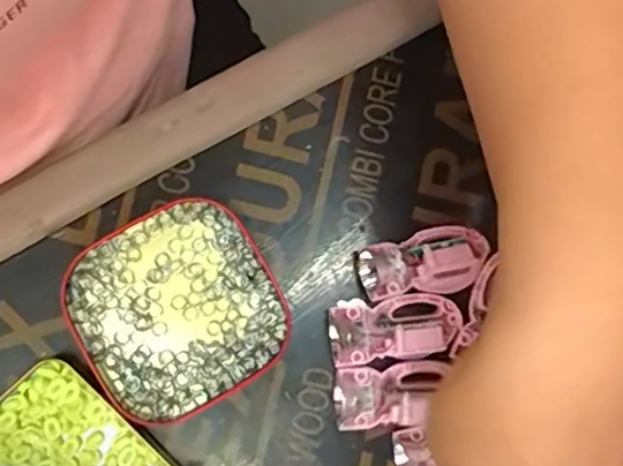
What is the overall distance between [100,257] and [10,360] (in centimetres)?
6.8

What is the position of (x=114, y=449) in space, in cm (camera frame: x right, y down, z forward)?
(-9.8, 10.8, 32.6)

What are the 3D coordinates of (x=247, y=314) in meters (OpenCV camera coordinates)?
(-0.034, 0.043, 0.344)

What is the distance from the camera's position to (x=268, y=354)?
0.340 meters

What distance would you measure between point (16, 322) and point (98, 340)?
43 millimetres

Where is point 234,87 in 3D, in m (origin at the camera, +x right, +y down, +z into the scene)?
(-0.041, -0.078, 0.351)

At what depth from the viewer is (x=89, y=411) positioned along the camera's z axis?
0.324 metres

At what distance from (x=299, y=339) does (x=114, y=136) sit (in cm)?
14.4

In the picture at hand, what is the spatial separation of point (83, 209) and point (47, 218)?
0.059 ft

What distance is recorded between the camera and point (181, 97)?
1.144ft

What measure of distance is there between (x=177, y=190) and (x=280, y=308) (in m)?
0.084

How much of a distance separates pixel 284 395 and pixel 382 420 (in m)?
0.052

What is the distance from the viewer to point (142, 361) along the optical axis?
336 millimetres

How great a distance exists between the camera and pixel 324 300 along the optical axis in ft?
1.151

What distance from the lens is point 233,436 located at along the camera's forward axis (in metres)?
0.339

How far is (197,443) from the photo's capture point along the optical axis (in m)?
0.337

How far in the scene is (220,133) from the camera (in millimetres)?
354

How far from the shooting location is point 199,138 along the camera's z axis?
1.150 ft
